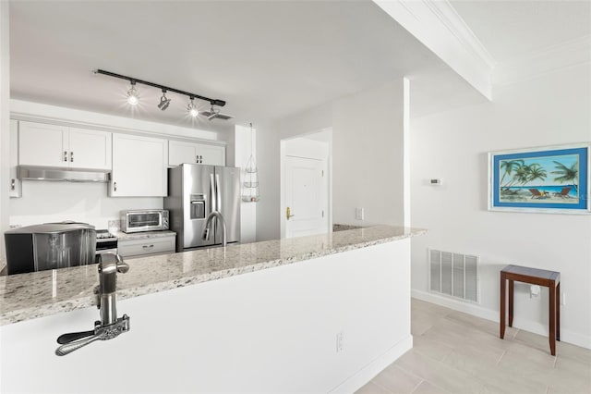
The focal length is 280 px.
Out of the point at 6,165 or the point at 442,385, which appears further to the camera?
the point at 442,385

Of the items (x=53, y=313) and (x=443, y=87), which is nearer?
(x=53, y=313)

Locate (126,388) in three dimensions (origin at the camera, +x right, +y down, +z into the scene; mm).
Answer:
(-590, 668, 980)

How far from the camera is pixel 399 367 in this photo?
2.18 meters

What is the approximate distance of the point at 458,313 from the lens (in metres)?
3.15

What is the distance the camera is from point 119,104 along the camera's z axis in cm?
324

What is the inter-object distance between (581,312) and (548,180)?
1.19m

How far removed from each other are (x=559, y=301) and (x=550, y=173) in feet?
3.88

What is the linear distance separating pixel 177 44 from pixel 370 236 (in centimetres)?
186

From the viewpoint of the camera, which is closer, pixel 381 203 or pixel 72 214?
pixel 381 203

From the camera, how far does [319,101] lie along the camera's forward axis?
311cm

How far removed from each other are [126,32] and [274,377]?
222cm

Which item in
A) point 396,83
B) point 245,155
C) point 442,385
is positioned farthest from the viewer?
point 245,155

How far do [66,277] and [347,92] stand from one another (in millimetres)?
2626

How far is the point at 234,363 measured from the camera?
4.20ft

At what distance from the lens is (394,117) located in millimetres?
2475

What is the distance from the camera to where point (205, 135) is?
4.46 m

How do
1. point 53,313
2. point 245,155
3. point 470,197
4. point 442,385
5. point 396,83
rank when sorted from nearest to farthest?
point 53,313
point 442,385
point 396,83
point 470,197
point 245,155

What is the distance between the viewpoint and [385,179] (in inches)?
101

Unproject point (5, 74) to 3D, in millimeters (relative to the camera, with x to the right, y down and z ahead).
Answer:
(-1437, -605, 1393)

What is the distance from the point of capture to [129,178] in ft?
11.7

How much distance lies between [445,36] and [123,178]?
3697 millimetres

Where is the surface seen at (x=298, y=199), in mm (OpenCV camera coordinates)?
(52, 37, 4566)
